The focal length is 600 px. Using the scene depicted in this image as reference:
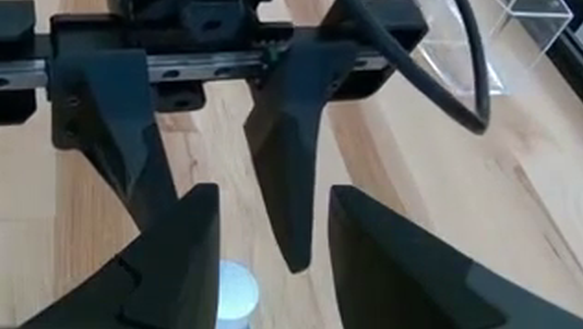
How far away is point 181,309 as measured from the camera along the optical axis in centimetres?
6.5

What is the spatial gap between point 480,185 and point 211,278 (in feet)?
1.14

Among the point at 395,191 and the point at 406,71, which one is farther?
the point at 395,191

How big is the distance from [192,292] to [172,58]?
157 mm

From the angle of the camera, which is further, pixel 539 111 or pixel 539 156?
pixel 539 111

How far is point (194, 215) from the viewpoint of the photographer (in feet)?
0.29

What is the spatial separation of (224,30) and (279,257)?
5.99 inches

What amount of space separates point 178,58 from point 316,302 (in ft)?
0.52

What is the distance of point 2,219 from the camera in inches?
11.48

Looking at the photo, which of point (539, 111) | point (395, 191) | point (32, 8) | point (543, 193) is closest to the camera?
point (32, 8)

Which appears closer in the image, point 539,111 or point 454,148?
point 454,148

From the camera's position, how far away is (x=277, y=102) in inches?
8.51

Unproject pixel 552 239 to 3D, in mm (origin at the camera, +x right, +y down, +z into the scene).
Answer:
(159, 45, 398)

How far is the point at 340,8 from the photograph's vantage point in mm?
237

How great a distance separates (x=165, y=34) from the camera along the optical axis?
20.8cm

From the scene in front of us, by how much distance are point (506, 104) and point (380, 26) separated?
288mm

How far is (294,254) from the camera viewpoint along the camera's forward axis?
0.663 feet

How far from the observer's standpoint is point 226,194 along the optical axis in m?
0.34

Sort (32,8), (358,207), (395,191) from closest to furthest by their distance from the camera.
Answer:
(358,207), (32,8), (395,191)

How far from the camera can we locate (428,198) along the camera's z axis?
388mm

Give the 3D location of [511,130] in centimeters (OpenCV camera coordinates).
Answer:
(15.8, -2.6, 45.4)

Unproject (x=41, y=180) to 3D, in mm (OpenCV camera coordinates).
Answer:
(-135, 9, 312)

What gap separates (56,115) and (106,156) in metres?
0.02
